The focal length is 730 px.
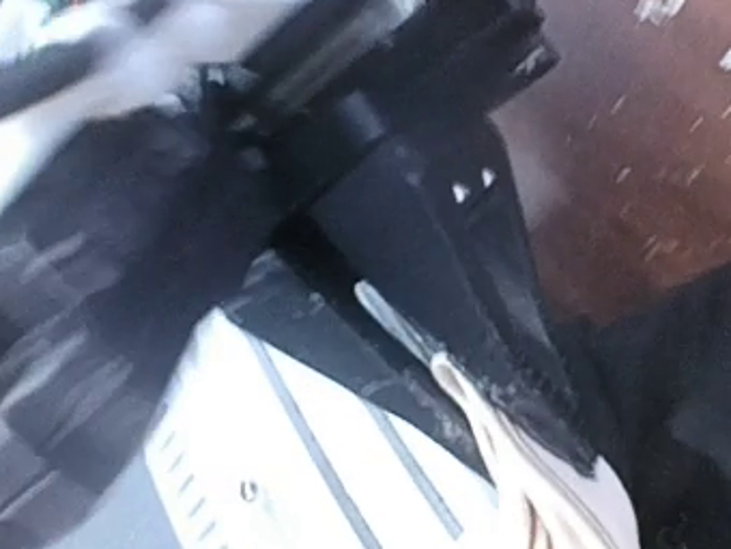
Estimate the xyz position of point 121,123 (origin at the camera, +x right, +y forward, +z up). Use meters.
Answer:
(-0.027, 0.075, 0.016)

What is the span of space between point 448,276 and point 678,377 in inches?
3.12

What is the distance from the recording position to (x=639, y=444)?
0.556 ft

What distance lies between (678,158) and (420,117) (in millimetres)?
97

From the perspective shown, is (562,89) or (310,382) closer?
(562,89)

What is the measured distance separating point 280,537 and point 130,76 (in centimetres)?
20.5

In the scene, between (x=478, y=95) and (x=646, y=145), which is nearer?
(x=478, y=95)

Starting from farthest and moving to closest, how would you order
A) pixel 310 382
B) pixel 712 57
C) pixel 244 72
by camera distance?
1. pixel 310 382
2. pixel 712 57
3. pixel 244 72

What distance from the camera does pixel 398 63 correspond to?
11.8 centimetres

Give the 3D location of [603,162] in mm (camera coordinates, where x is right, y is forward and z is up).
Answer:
(67, 196, 31)

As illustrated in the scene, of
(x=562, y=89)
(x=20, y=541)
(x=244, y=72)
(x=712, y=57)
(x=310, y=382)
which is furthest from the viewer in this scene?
(x=310, y=382)

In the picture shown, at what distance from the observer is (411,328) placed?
0.432 feet

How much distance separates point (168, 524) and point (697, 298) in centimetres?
22.7

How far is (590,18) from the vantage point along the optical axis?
207 millimetres

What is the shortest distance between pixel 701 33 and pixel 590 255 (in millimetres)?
71

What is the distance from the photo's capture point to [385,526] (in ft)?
0.73

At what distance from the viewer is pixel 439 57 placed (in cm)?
12.0

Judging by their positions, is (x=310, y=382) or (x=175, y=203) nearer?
(x=175, y=203)

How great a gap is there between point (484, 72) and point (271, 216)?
0.05 meters

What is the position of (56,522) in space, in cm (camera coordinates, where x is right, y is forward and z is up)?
(-2.8, 6.0, -2.2)

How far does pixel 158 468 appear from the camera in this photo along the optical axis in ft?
0.98

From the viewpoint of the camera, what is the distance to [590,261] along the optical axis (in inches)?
7.62

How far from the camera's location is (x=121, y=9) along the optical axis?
75 millimetres
